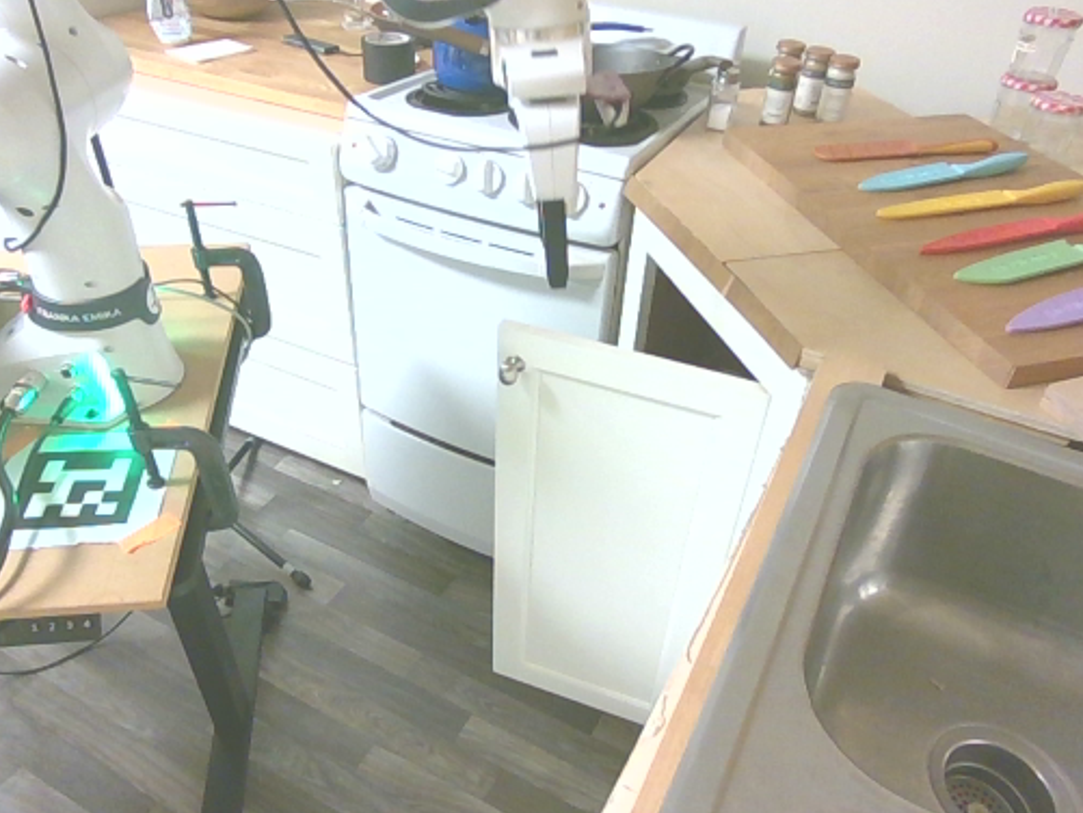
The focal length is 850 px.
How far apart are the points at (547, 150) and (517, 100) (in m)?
0.05
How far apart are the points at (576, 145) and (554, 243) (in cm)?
10.9
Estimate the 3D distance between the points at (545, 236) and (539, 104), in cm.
12.5
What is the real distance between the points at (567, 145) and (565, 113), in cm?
2.5
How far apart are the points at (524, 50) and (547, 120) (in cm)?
6.6
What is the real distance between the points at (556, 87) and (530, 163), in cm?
6.1
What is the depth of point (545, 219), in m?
0.76
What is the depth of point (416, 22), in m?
0.69
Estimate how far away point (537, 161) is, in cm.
68.8
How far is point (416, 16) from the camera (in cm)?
67.8
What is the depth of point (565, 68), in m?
0.67
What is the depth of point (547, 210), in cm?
75.1
